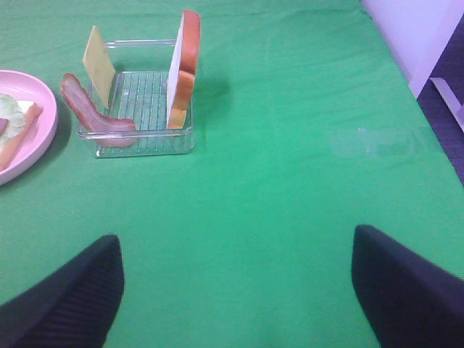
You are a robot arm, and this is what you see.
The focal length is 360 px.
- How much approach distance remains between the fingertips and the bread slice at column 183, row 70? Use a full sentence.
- The forward distance from the fingertips along the gripper's pointing direction to the bread slice at column 183, row 70 is 311 mm.
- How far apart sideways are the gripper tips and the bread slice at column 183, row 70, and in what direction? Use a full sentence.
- Measured left/right from the fingertips, the bread slice at column 183, row 70 sits 48 mm to the left.
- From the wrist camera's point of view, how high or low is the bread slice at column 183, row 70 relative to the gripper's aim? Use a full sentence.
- In the wrist camera image, the vertical offset of the bread slice at column 183, row 70 from the gripper's pointing line is 23 mm up.
